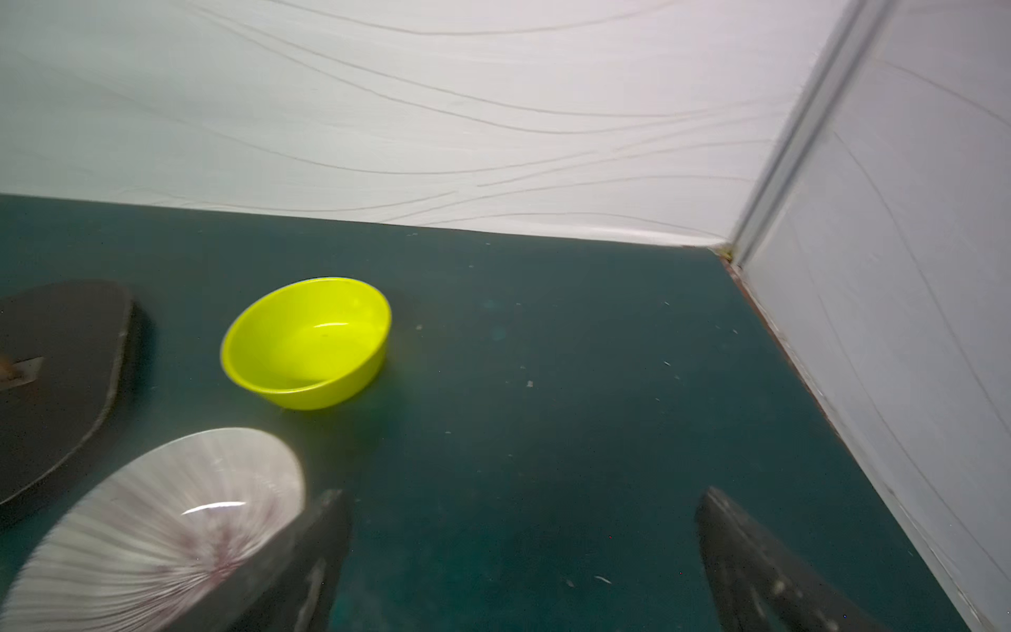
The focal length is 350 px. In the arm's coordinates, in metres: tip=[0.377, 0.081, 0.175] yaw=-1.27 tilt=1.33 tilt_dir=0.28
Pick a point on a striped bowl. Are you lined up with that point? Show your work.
Striped bowl: at (177, 519)
Spot straight below the gripper: below the picture
Error right in the picture: about -0.187 m
Error up in the picture: about 0.040 m
Picture right, in the arm's axes = (cos(yaw), sin(yaw)) = (cos(-1.27), sin(-1.27)) = (0.296, -0.955)
Picture up, in the arm's axes = (-sin(yaw), cos(yaw)) = (0.955, 0.296)
Move = error right * picture right + error up * picture up = -0.187 * (0.296, -0.955) + 0.040 * (0.955, 0.296) = (-0.017, 0.190) m
Goal = tip + move = (0.377, 0.081) + (-0.017, 0.190) = (0.360, 0.271) m
Distance to move = sqrt((-0.017)^2 + 0.190^2) = 0.191 m
Lined up (within 0.02 m)? 0.191 >= 0.02, so no
